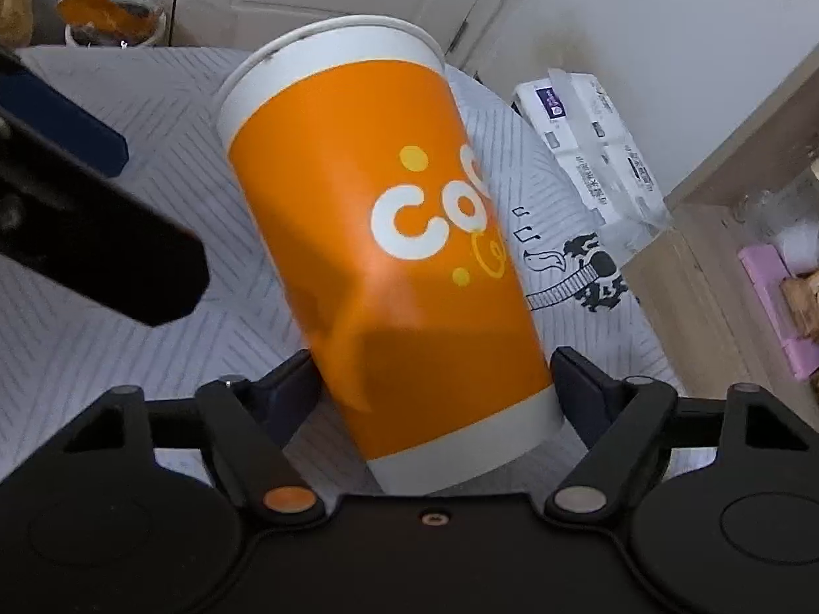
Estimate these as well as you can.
| the orange paper cup width (real) | 2.6 inches |
| the orange paper cup distance to camera | 5.0 inches |
